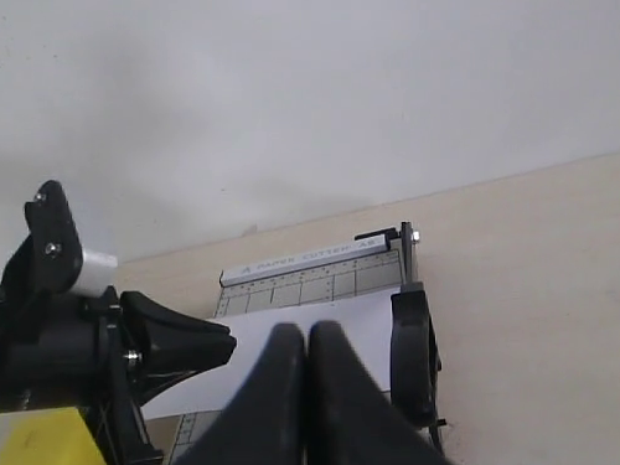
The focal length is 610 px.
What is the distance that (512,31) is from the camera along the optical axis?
598 millimetres

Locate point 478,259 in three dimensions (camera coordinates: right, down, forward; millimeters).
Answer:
(157, 25, 574)

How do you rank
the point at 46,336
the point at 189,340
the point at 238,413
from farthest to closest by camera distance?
the point at 189,340
the point at 46,336
the point at 238,413

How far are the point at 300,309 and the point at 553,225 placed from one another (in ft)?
0.839

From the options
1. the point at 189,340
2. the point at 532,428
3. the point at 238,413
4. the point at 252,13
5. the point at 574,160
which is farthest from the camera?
the point at 574,160

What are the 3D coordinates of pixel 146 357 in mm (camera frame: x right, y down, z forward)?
(-89, 68, 339)

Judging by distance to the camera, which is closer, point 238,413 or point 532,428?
point 238,413

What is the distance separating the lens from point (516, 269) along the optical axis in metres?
0.545

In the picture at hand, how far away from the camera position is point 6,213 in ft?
2.524

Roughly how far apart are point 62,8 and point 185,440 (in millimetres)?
450

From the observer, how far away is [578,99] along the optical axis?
0.630m

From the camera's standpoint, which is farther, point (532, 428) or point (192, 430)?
point (192, 430)

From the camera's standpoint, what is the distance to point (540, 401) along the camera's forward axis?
0.422 m

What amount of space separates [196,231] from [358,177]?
21.6cm

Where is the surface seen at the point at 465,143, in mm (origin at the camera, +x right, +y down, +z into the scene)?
(171, -98, 667)

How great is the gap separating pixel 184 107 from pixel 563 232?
411mm

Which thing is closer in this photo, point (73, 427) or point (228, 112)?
point (73, 427)

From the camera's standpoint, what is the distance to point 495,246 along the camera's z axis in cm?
58.3

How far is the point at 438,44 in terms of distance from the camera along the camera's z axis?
1.999 feet

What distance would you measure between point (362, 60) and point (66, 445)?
0.439 metres

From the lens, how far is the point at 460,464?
0.401m

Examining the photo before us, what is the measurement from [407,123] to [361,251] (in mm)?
176

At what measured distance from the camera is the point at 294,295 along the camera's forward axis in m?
0.549
